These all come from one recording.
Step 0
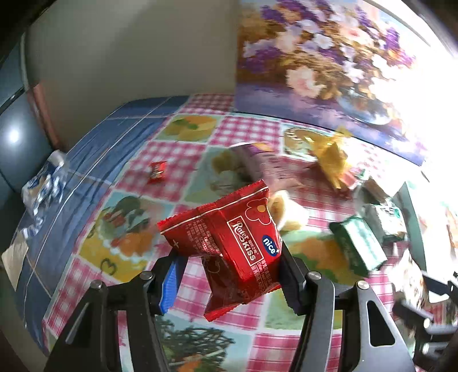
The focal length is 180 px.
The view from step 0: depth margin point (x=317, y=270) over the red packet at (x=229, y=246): 6.9 centimeters
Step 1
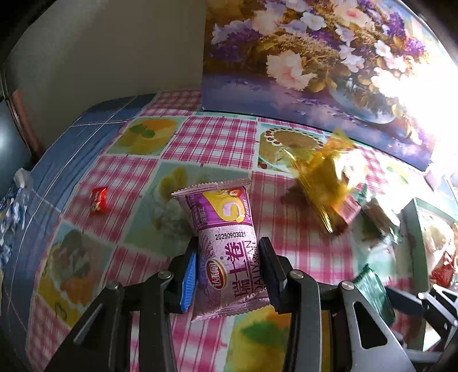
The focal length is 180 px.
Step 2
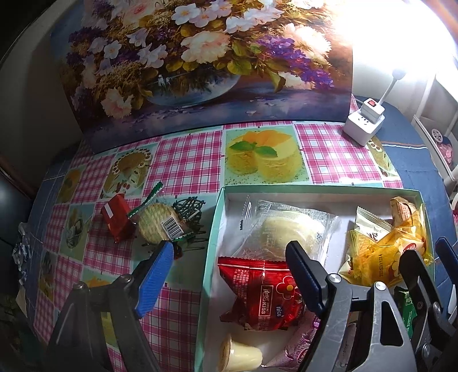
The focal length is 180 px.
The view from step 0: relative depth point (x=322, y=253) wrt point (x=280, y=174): -3.3 centimeters
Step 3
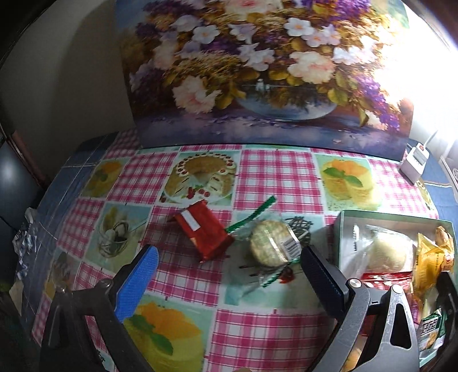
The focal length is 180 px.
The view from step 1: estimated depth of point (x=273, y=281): 8.0 centimeters
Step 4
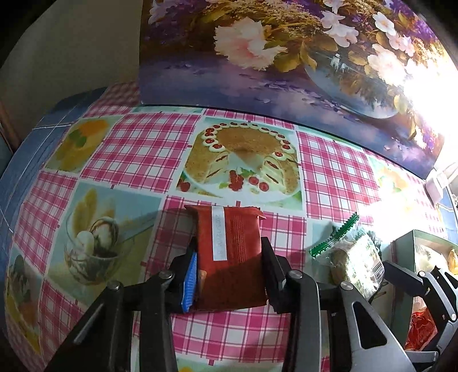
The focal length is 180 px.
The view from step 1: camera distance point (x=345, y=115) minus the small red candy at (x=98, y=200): 8.3 centimeters
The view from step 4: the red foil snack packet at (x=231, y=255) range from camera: 10.3 centimeters
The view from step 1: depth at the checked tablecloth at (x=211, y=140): 25.0 centimeters
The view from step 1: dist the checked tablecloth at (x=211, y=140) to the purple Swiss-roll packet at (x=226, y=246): 18.8 centimeters
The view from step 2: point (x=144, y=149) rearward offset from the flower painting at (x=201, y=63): 9.5 centimeters
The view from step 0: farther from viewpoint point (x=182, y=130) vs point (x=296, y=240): point (x=182, y=130)
